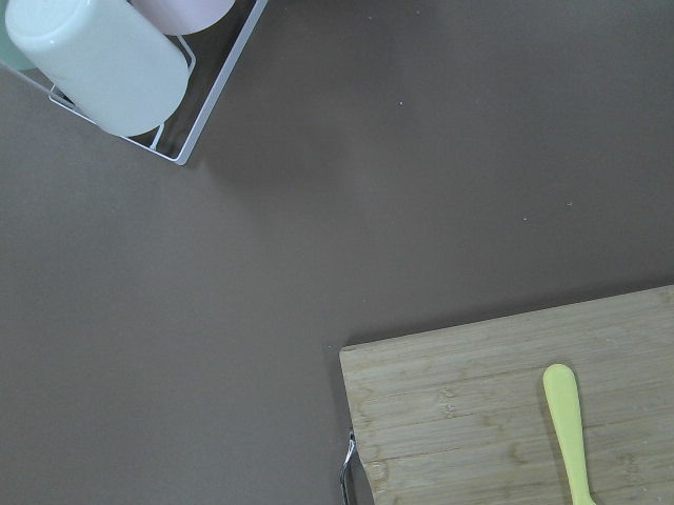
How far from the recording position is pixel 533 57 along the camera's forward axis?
38.8 centimetres

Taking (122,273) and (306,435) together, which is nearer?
(306,435)

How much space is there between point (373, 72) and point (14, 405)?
1.339ft

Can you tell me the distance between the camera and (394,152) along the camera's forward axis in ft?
1.29

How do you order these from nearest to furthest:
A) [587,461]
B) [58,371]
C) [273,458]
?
[587,461] → [273,458] → [58,371]

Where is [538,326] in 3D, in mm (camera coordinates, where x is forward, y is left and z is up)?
(355, -146, -52)

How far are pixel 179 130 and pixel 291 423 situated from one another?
255mm

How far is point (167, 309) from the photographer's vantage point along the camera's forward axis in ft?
1.32

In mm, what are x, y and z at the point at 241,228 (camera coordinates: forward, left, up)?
(402, 79, 22)

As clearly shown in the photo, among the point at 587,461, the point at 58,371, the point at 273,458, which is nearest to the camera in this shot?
the point at 587,461

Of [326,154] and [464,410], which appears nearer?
[464,410]

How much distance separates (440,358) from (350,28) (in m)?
0.28

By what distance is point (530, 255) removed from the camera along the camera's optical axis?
376 millimetres

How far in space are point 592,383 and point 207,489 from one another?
301 mm

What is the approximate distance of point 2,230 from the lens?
423mm

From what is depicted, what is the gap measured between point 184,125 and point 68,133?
0.11m

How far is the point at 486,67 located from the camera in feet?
1.28

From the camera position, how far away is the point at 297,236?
0.40 m

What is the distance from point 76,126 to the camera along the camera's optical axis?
1.392ft

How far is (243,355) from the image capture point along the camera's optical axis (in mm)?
392

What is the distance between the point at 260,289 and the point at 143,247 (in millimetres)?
106

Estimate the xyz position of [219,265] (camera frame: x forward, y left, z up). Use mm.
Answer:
(401, 96, -8)

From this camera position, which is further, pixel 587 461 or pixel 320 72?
pixel 320 72
